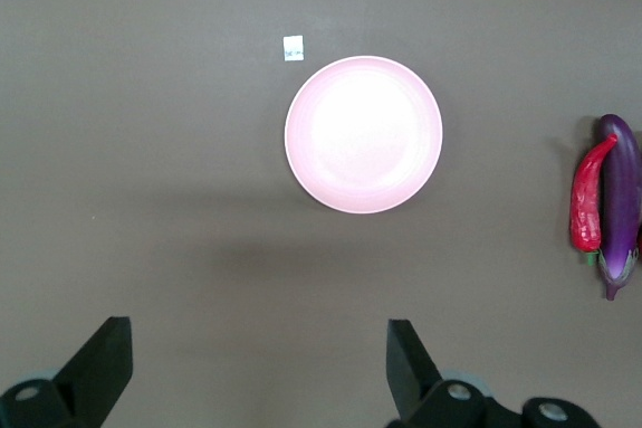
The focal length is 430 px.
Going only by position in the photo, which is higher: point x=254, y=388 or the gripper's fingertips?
The gripper's fingertips.
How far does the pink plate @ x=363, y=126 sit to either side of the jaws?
107 millimetres right.
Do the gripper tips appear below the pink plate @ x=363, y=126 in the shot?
Yes.
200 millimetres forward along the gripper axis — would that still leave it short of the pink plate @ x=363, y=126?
Yes.
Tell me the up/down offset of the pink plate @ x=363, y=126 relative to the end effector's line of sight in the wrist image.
76 millimetres up.
